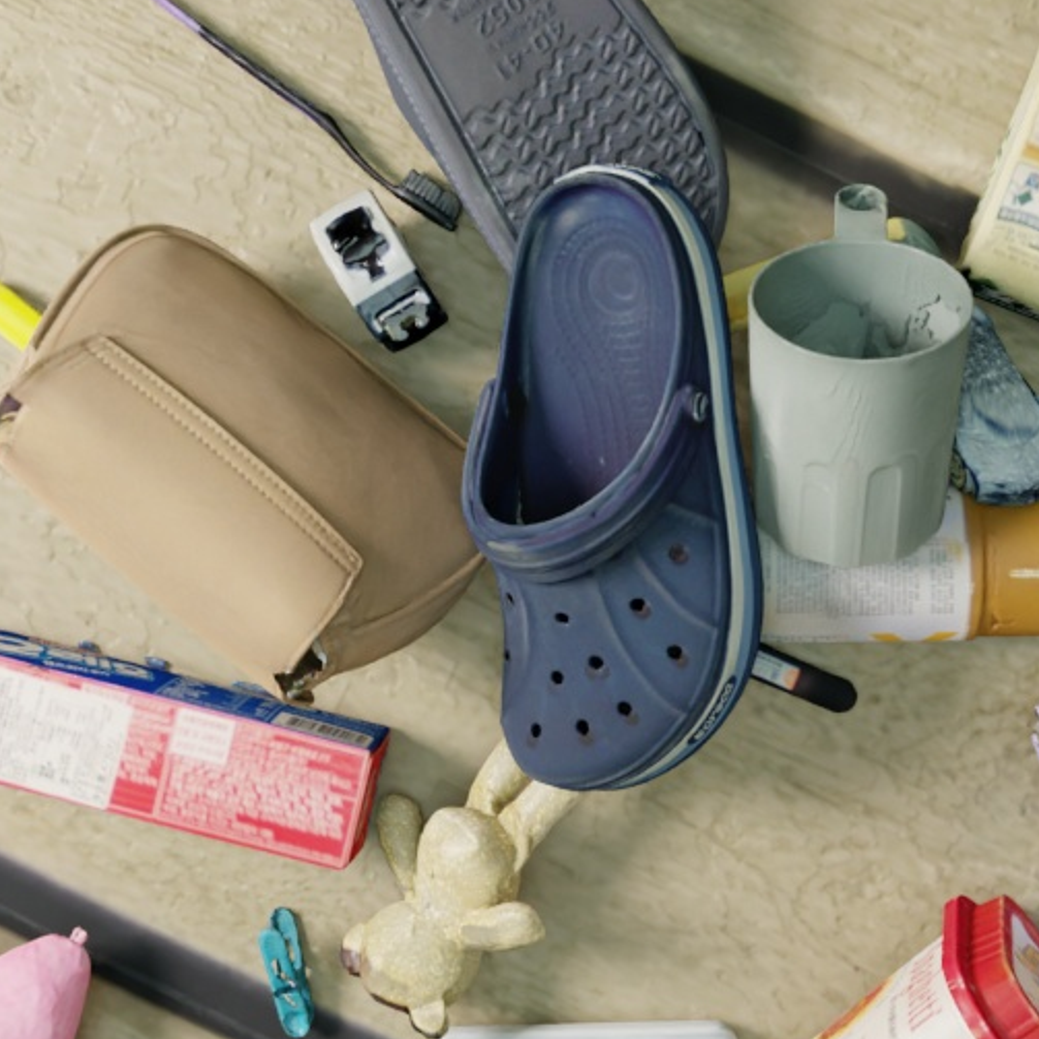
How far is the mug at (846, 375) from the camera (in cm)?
75.4
